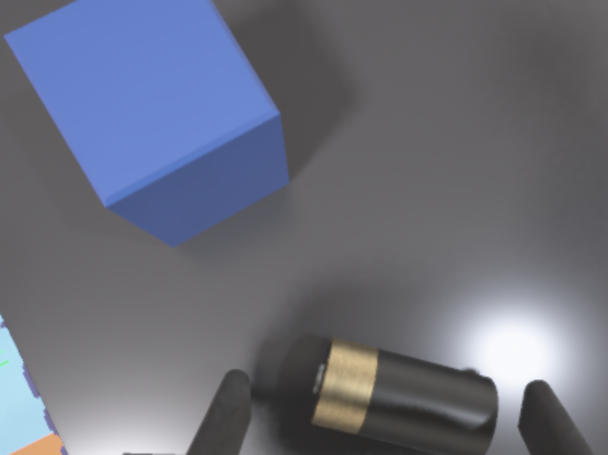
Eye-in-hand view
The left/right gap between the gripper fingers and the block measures five centimetres to the left.
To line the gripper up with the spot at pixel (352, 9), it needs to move one centimetre to the left.
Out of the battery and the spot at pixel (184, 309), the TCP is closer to the battery.
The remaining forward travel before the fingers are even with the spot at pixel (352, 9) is seven centimetres.
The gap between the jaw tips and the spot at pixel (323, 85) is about eleven centimetres.
